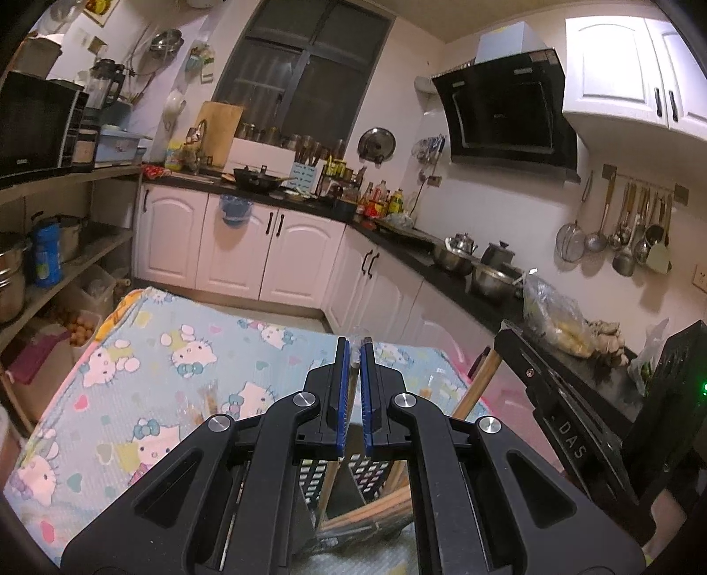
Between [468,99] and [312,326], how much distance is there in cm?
164.8

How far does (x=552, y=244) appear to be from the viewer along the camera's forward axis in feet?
3.130

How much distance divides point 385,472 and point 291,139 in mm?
2107

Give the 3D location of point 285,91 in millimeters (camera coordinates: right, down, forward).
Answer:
(-533, -1503, 1721)

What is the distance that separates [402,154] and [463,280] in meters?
1.630

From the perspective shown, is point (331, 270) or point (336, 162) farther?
point (336, 162)

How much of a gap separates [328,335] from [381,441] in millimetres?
558

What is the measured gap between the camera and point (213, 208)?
4.285ft

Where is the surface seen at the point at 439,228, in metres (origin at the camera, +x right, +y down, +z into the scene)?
(0.555, -0.350, 1.679)

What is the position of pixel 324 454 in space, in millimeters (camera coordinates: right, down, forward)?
(-8, 49, 66)

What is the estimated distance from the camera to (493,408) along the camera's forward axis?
0.553 metres

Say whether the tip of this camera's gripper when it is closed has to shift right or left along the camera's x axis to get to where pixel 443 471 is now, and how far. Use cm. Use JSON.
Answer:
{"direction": "right", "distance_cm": 2.2}

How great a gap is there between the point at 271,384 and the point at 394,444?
0.392 metres

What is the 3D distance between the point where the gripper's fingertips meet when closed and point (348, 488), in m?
0.163

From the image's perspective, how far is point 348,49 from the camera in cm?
167.8

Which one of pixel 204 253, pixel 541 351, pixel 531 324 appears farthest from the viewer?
pixel 204 253

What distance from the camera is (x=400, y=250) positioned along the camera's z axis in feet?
3.449

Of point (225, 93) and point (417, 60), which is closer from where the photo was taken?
point (225, 93)

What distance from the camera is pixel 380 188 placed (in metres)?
1.787

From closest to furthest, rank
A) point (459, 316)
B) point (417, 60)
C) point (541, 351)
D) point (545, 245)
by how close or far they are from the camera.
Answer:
point (541, 351), point (459, 316), point (545, 245), point (417, 60)

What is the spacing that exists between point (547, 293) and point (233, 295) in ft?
5.187

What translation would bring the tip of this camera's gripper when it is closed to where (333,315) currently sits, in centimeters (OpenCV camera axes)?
(-11.2, 15.8, 147.0)

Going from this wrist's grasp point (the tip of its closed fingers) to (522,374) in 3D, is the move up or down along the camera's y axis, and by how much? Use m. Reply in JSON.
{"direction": "down", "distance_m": 0.022}

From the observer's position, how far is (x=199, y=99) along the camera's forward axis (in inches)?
55.38

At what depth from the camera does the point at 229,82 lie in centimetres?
153.0

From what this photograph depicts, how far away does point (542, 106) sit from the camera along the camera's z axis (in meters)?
0.767

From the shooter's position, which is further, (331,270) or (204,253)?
(331,270)
